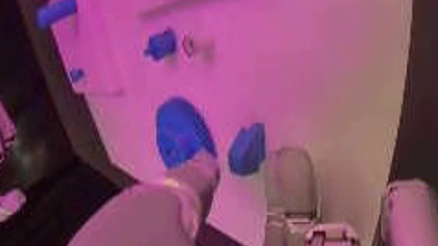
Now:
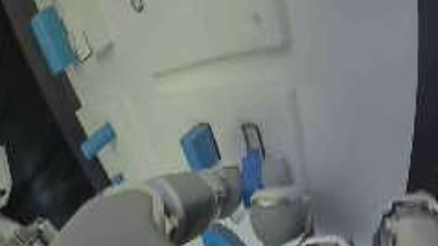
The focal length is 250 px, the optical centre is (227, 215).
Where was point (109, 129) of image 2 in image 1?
[71, 2]
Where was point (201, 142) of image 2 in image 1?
out of view
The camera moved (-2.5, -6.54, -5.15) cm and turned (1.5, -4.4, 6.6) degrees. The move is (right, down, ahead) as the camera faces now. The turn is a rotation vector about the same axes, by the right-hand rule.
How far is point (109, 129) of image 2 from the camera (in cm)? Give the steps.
Same point in image 1: (71, 2)
Lens distortion: too large to triangulate
Estimated depth ≈ 23.5 cm
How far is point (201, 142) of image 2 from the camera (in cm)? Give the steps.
Same point in image 1: out of view, so can't triangulate
Estimated depth ≈ 13.9 cm
